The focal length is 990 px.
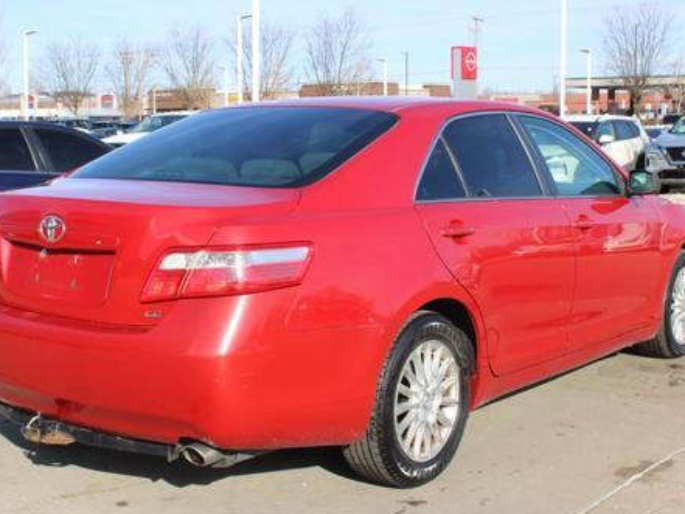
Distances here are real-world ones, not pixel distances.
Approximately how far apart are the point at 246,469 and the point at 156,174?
133cm

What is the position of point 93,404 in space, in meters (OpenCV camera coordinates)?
(-0.89, 0.53, 3.52)

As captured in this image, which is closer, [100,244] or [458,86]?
[100,244]

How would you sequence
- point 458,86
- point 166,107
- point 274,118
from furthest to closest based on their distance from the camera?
point 166,107 → point 458,86 → point 274,118

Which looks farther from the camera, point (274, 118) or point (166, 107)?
point (166, 107)

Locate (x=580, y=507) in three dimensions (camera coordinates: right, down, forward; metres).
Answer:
(0.93, 0.98, 3.94)

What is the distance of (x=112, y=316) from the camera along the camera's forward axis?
350 centimetres

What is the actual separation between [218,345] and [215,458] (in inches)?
17.0

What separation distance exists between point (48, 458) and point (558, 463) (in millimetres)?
2260

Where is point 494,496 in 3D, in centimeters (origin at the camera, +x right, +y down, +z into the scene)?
(61, 97, 405)

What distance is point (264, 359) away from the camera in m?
3.41

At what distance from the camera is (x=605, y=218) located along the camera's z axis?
531 centimetres

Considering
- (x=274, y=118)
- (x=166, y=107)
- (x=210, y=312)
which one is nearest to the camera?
(x=210, y=312)

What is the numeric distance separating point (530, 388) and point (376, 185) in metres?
2.19

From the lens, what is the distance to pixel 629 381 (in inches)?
230

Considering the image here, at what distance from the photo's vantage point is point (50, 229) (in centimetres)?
364

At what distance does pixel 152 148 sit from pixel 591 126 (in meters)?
17.8

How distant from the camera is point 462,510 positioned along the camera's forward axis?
154 inches

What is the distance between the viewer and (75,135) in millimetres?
8681

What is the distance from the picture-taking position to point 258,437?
3.49m

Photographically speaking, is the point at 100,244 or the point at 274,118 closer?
the point at 100,244

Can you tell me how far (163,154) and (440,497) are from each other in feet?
6.31

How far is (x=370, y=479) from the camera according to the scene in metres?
4.08
